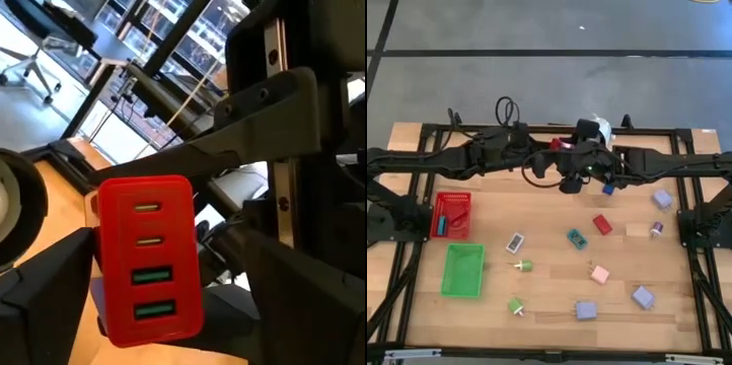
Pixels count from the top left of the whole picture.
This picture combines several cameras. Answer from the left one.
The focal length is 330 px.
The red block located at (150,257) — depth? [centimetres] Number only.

9.0

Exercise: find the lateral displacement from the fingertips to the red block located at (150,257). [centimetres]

left by 0.6

